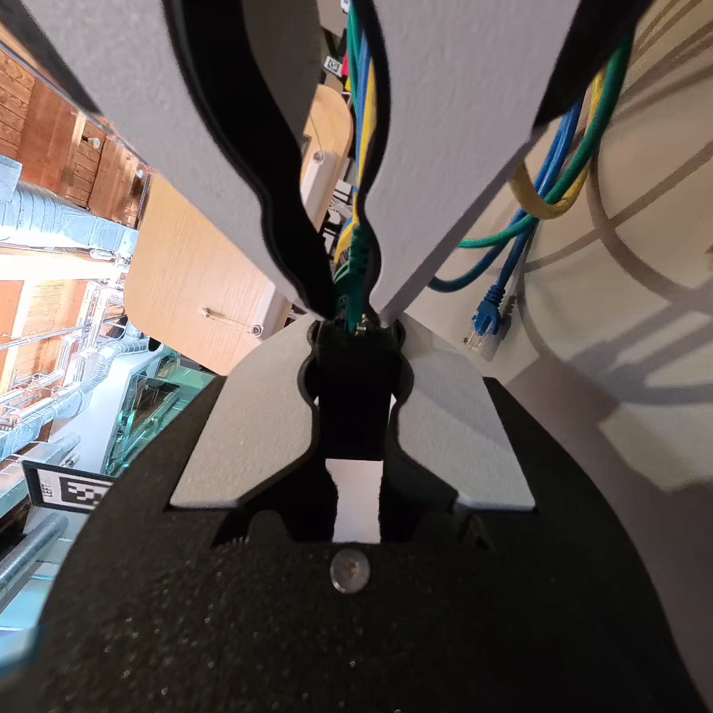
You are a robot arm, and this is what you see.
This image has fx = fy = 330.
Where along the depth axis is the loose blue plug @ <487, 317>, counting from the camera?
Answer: 0.183 metres, roughly.
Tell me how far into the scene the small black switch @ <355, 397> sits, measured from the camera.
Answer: I'd estimate 0.102 metres.
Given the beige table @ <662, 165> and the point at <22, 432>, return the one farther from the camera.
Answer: I'd go with the point at <22, 432>.
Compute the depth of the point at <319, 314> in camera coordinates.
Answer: Looks like 0.090 metres.
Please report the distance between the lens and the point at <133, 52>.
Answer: That's 0.040 metres.
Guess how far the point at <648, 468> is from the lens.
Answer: Roughly 0.106 metres.
